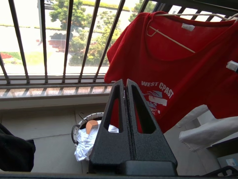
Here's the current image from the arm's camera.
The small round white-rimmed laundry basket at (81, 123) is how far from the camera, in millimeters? About 1148 millimeters from the camera.
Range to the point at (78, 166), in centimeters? It's about 123.7 centimeters away.
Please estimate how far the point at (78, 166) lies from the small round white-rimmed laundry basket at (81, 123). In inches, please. Best guess: 14.7 inches.
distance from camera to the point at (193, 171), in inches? 59.6 inches.
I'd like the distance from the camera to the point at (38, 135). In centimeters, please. It's 126.4 centimeters away.
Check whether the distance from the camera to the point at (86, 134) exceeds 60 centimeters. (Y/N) Y.
